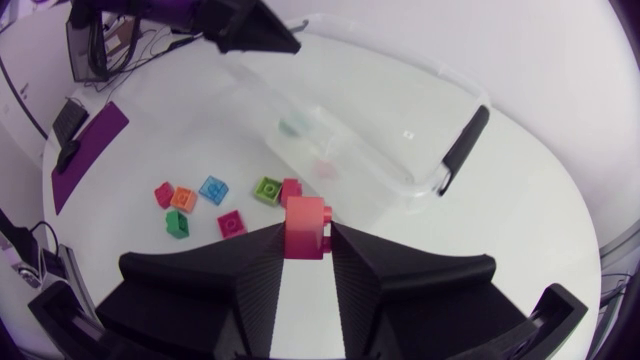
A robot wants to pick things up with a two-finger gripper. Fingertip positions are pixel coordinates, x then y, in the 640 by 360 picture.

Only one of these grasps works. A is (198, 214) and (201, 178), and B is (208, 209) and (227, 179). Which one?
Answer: B

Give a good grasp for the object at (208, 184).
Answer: [[212, 216], [218, 172]]

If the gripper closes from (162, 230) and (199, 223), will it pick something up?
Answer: Yes

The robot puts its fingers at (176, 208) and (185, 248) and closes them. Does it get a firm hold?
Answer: Yes

